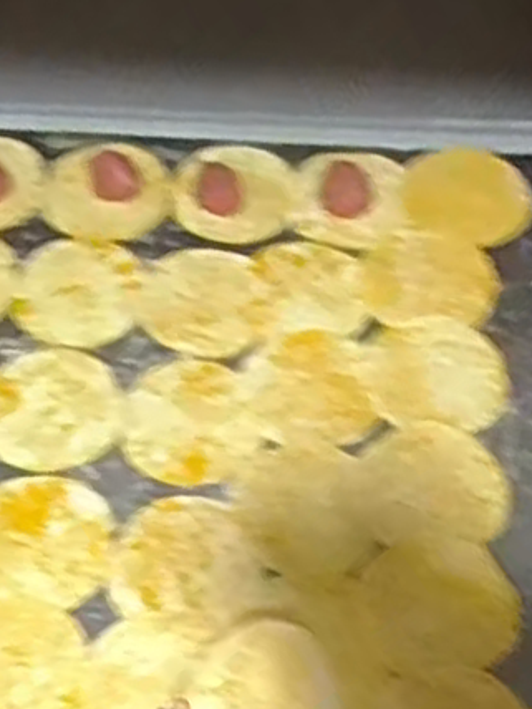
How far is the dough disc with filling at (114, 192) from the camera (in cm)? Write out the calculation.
Opposite edges: (43, 193), (171, 193)
Physical span ~ 8.6 cm
Apparent span = 171 - 43 = 128 px
Focal length ~ 1090 px
Distance from the camera = focal length * physical span / apparent span = 1090 * 8.6 / 128 = 73.2 cm
